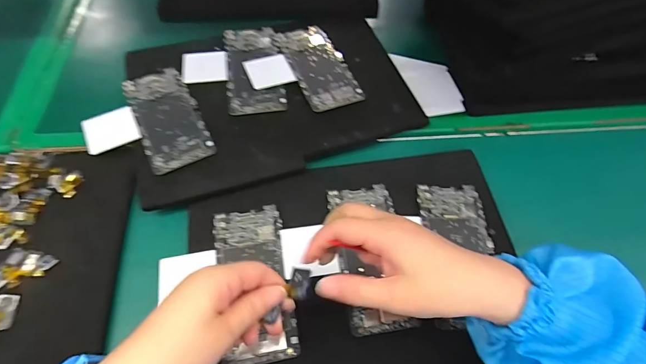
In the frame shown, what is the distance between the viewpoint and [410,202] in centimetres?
40.1

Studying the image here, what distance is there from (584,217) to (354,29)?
1.905 ft

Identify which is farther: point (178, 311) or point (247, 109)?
point (247, 109)

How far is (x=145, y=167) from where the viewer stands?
1.302 ft

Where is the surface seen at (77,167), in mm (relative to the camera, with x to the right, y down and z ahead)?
(-290, -18, 414)

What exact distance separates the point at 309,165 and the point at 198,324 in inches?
9.31

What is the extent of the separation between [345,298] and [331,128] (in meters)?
0.239

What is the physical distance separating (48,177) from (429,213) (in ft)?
1.446

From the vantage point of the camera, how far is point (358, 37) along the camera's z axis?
1.667 ft

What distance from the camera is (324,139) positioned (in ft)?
1.386

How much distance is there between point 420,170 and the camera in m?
0.415

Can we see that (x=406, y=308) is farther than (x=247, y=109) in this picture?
No

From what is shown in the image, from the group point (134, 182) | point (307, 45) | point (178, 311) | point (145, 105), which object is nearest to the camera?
point (178, 311)

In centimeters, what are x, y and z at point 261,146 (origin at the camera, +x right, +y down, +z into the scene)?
(-7.4, -4.2, 41.6)

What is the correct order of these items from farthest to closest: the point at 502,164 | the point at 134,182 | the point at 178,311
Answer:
the point at 502,164, the point at 134,182, the point at 178,311

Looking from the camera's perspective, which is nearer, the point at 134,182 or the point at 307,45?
the point at 134,182

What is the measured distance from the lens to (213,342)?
0.215 m

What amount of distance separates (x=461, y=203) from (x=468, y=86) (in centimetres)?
15.4

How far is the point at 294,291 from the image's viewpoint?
0.265 meters

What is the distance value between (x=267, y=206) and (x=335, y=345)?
0.651ft

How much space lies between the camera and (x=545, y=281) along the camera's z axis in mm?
238

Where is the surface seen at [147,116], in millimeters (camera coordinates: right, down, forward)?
(-216, -80, 429)

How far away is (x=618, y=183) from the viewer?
1.939 ft
